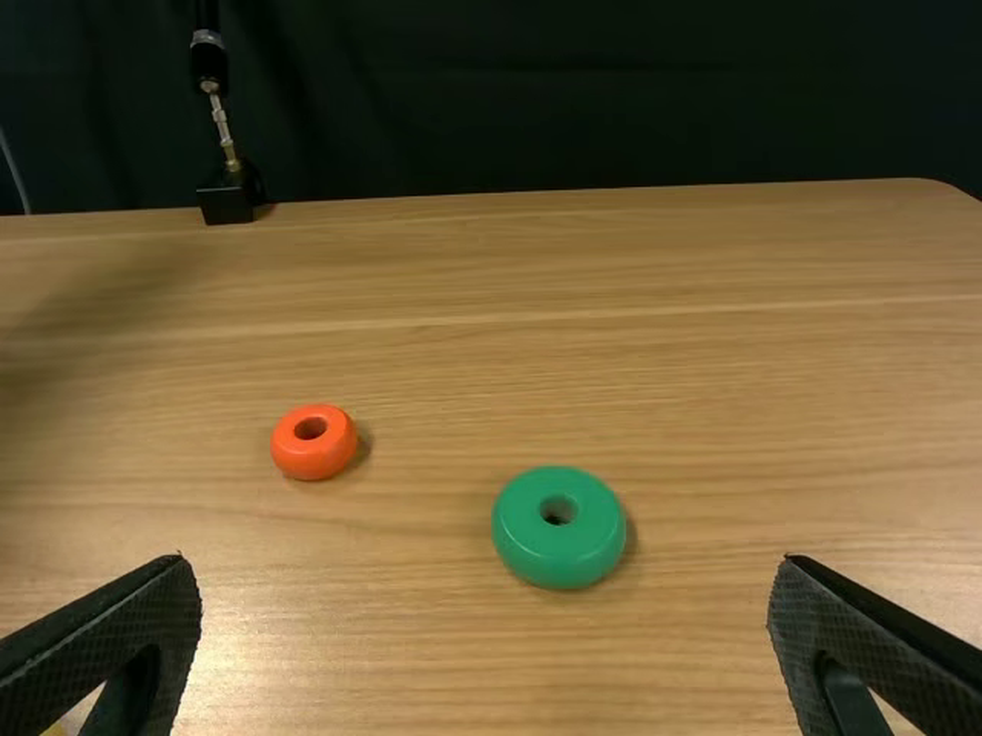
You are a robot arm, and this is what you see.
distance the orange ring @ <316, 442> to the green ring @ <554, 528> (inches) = 5
